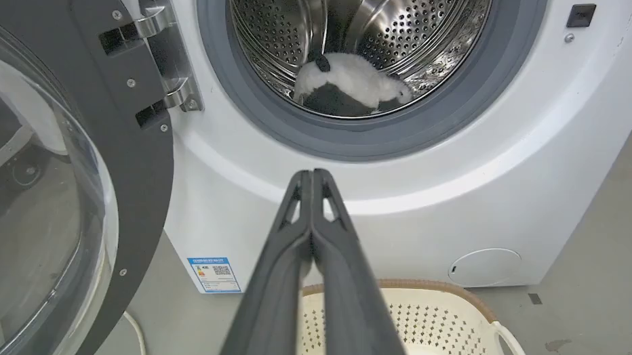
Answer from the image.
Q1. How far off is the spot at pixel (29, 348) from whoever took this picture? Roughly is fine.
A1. 11 inches

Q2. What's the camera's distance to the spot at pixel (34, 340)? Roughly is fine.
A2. 11 inches

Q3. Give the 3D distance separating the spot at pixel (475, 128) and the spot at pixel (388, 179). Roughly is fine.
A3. 5 inches

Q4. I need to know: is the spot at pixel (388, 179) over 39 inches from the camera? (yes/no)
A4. no

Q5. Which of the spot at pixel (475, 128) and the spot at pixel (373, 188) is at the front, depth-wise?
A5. the spot at pixel (475, 128)

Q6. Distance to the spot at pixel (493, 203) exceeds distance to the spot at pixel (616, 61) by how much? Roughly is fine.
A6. 5 inches

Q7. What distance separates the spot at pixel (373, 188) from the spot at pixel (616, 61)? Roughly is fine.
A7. 12 inches

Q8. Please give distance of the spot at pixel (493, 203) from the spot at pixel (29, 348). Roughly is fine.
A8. 20 inches

